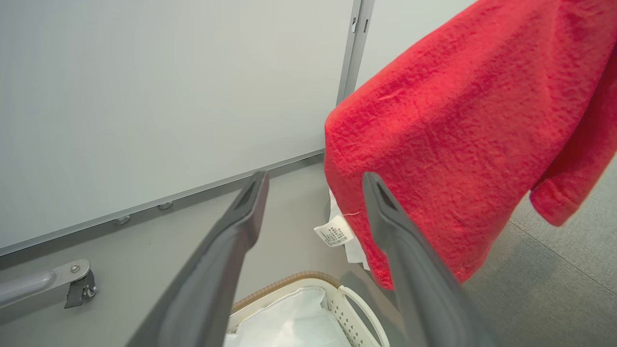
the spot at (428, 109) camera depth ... 16 cm
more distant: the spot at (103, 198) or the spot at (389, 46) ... The spot at (389, 46)
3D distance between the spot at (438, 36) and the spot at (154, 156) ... 59 cm
